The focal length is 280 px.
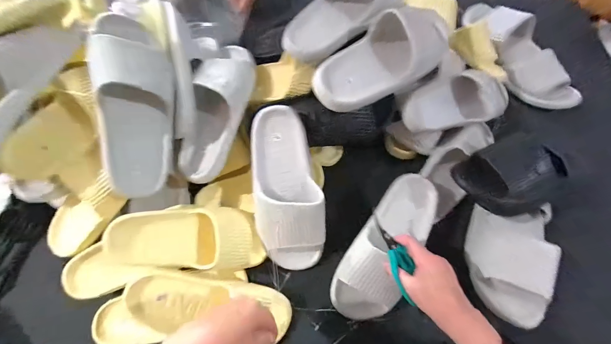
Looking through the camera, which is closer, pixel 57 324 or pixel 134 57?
pixel 134 57

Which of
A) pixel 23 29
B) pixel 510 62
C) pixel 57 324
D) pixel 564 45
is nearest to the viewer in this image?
pixel 23 29

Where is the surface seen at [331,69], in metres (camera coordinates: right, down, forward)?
(0.042, -0.162, 0.439)

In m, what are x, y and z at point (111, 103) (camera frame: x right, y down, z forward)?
(-0.270, -0.095, 0.384)

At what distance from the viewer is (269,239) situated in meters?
0.472

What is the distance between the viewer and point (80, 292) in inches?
17.40

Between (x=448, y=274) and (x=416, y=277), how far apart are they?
0.140ft

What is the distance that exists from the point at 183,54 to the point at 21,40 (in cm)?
20.7

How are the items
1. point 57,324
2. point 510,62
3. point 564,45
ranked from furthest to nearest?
point 564,45 → point 510,62 → point 57,324

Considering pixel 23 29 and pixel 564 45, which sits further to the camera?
pixel 564 45

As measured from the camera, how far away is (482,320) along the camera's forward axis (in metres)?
0.347

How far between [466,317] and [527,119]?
0.592 metres

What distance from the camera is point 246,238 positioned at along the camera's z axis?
0.484 metres

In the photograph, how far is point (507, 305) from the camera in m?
0.423

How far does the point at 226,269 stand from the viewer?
46.6 cm

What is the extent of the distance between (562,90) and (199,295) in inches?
36.35

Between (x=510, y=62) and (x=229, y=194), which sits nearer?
(x=229, y=194)

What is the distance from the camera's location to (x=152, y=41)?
1.449ft

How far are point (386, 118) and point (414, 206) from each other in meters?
0.199

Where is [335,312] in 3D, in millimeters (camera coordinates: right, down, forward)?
(51, 239, 471)

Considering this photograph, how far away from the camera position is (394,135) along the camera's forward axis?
0.593m

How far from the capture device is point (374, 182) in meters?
0.604

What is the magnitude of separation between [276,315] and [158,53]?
0.468m
